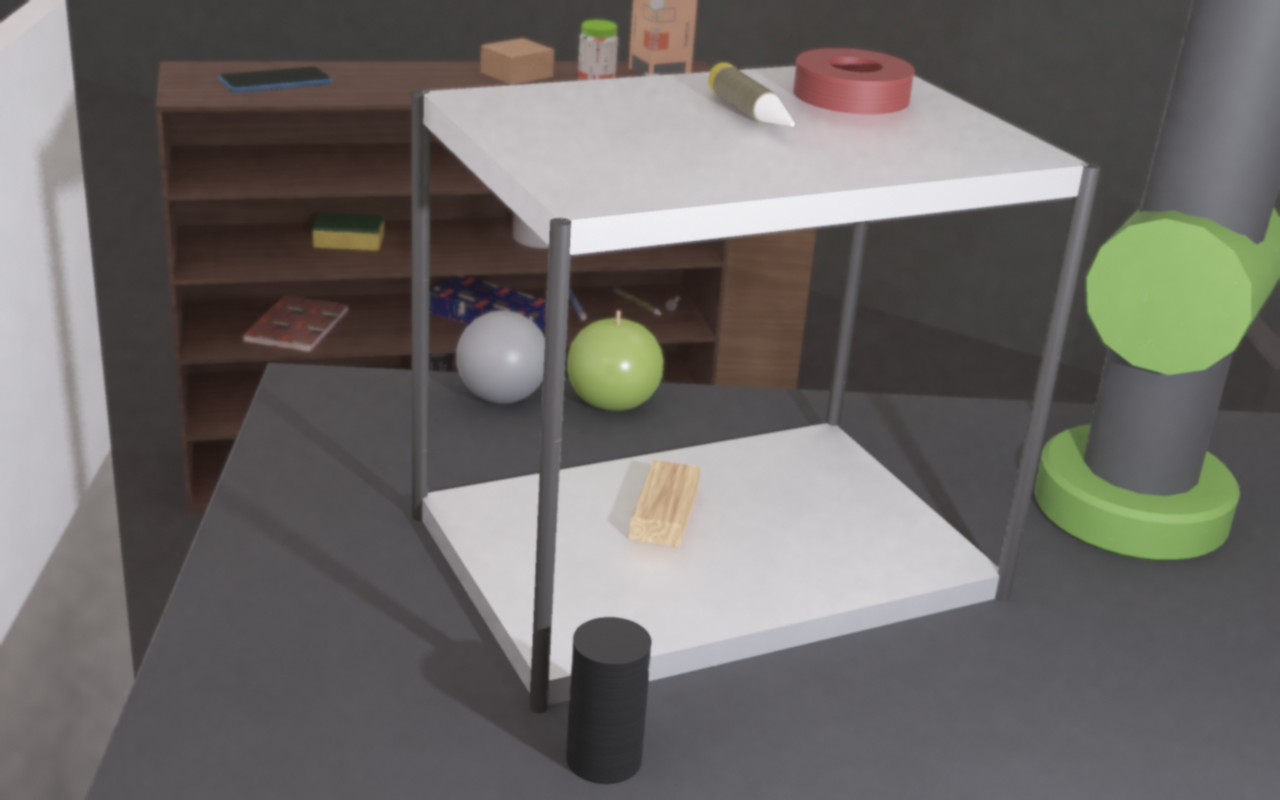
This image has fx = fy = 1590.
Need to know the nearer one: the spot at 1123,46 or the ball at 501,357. The closer one is the ball at 501,357.
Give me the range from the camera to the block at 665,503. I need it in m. It's 0.98 m away.
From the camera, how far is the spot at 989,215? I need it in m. Maybe 3.35 m.
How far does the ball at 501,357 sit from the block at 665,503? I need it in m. Somewhere around 0.20 m.
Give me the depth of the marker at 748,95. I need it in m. Roughly 0.87 m.
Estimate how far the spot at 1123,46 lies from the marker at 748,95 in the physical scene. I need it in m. That's roughly 2.43 m.
